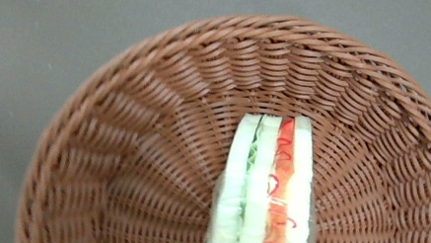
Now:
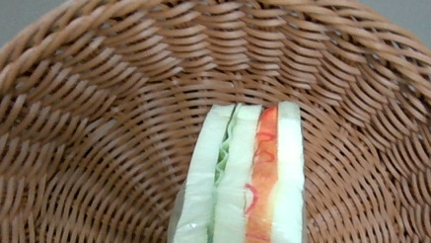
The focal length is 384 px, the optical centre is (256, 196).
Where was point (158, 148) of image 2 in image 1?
[195, 153]
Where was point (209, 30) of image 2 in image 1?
[232, 60]
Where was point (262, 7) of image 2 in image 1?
[272, 42]
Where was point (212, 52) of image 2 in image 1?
[233, 76]
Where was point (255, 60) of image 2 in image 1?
[266, 80]
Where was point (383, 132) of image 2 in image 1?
[369, 129]
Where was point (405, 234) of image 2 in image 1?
[393, 208]
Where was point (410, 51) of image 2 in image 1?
[385, 67]
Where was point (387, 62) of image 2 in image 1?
[367, 76]
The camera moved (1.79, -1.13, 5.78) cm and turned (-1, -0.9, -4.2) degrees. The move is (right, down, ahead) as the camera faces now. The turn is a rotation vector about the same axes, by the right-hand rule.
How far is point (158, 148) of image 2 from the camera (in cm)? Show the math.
In image 1: (195, 153)
Lens distortion: small
With the camera's turn undone = (195, 153) rotated by (1, 0.9, 4.2) degrees = (205, 142)
Shift in x = 205 − 158 = 47 px
Pixels from centre = 205 − 256 = -51 px
Depth = (focal length × move right − pixels from centre × move ahead) ÷ shift = (384 × 1.79 − (-51) × 5.78) ÷ 47 = (687.36 − (-294.78)) ÷ 47 = 982.14 ÷ 47 = 20.9 cm
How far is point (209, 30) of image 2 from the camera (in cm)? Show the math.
In image 1: (232, 60)
Lens distortion: small
With the camera's turn undone = (232, 60) rotated by (1, 0.9, 4.2) degrees = (248, 51)
Shift in x = 248 − 209 = 39 px
Pixels from centre = 248 − 256 = -8 px
Depth = (focal length × move right − pixels from centre × move ahead) ÷ shift = (384 × 1.79 − (-8) × 5.78) ÷ 39 = (687.36 − (-46.24)) ÷ 39 = 733.6 ÷ 39 = 18.8 cm
